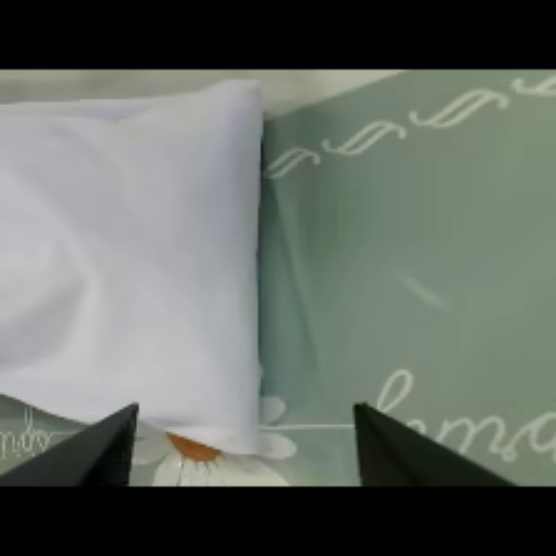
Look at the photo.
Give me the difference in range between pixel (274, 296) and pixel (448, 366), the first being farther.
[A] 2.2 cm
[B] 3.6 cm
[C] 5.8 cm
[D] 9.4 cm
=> [B] 3.6 cm
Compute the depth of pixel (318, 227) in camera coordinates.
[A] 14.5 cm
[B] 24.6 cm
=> [B] 24.6 cm
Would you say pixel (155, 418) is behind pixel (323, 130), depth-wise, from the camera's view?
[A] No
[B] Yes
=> [B] Yes
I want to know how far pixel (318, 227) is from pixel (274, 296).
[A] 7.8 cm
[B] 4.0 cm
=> [B] 4.0 cm
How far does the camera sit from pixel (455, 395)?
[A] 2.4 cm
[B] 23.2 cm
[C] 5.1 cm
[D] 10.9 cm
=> [B] 23.2 cm
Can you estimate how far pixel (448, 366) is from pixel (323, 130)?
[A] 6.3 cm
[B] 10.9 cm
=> [B] 10.9 cm
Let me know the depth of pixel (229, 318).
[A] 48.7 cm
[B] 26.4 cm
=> [B] 26.4 cm
